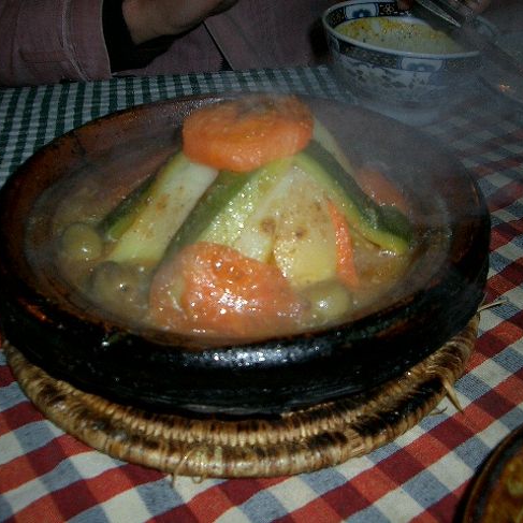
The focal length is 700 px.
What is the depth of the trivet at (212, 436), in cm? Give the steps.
Edges: (5, 359), (478, 335)
Actual size ~ 28.7 cm
Apparent size = sqrt((478 - 5)**2 + (359 - 335)**2) = 474 px
Distance = focal length * actual size / apparent size = 700 * 28.7 / 474 = 42.4 cm
